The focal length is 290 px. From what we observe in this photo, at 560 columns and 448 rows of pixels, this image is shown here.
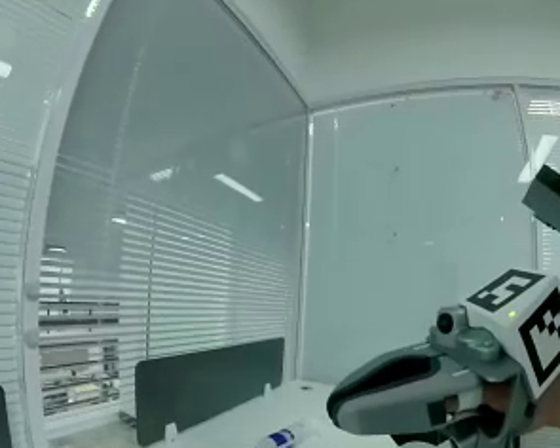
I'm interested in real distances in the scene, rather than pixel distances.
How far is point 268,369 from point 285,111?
1.278 metres

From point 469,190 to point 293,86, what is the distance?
41.79 inches

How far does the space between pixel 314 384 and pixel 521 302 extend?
1311mm

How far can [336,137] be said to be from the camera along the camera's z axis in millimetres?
1650

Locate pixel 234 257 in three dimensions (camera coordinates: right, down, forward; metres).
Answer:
(-0.166, 0.117, 1.043)

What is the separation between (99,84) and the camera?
66.0cm

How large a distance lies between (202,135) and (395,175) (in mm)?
944

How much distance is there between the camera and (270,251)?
1274 mm

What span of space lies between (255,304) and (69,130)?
0.853 meters

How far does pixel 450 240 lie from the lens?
4.001ft

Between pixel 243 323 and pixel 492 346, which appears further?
pixel 243 323

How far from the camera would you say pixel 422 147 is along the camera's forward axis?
55.43 inches

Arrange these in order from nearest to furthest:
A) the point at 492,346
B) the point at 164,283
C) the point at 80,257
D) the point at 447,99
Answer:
the point at 492,346, the point at 80,257, the point at 164,283, the point at 447,99

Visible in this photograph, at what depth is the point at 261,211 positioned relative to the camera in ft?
4.048

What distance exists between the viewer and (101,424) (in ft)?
1.596

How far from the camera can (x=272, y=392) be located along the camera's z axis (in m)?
1.072

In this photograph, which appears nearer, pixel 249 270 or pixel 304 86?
pixel 249 270

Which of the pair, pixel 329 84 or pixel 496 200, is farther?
pixel 329 84

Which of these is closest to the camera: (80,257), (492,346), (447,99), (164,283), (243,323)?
(492,346)

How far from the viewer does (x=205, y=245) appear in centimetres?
92.6

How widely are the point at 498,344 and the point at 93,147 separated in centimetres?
79.5

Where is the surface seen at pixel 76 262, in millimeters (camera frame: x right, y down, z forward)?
(-441, 60, 554)

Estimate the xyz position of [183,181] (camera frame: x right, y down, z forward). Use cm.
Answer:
(-28.9, -13.6, 87.6)
